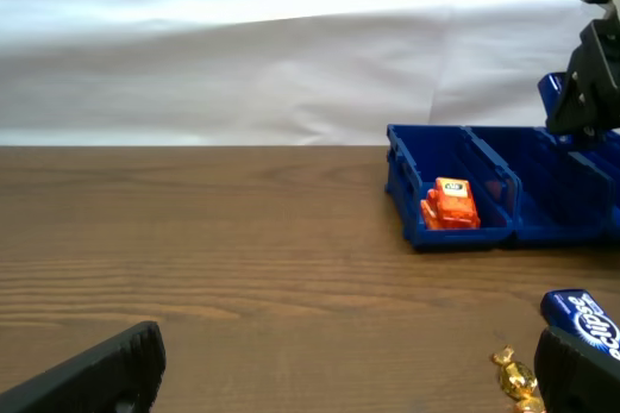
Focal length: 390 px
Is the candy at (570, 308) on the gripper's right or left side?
right

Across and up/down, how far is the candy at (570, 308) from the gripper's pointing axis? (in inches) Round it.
right 7 inches / down 5 inches

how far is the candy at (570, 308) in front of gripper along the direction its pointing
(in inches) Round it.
around 7 inches

